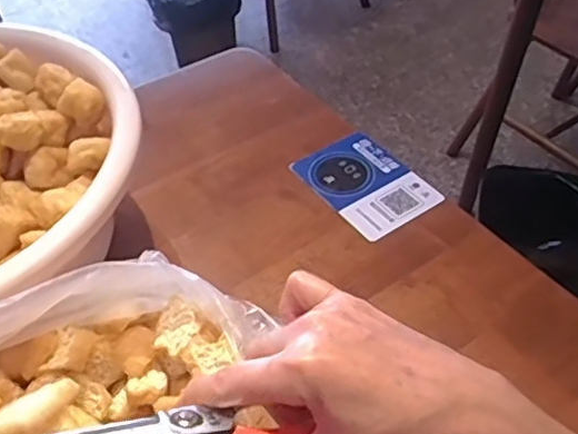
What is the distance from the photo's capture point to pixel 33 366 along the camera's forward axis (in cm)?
40.3

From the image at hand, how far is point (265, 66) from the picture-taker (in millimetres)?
759

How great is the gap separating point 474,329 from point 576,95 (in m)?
1.717

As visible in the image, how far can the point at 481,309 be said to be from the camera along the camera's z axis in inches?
19.85

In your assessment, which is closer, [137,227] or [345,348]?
[345,348]

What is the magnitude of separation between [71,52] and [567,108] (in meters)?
1.746

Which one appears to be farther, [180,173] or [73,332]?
[180,173]

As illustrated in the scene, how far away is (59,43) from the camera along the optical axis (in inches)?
21.96

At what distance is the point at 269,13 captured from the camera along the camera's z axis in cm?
230.2

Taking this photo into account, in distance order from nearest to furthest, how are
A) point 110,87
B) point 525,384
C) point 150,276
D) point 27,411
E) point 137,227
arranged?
point 27,411, point 150,276, point 525,384, point 110,87, point 137,227

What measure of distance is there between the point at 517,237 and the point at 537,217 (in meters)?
0.067

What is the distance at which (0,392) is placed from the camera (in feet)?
1.235

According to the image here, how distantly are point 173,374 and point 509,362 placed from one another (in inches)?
9.46

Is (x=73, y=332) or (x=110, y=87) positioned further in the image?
(x=110, y=87)

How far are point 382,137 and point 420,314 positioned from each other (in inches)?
56.77

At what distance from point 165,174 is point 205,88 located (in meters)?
0.146

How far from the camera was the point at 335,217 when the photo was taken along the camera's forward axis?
1.901 feet

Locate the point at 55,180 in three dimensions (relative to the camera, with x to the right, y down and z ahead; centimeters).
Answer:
(-17.9, -2.8, 50.6)

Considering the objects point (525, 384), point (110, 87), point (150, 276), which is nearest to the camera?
point (150, 276)

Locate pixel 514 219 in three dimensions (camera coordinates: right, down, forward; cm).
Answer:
(47.6, 0.6, 136.7)

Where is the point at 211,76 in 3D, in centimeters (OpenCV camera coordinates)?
(-8.8, -16.1, 75.3)

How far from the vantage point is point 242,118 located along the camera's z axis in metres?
0.697

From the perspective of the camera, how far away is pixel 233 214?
59.8cm
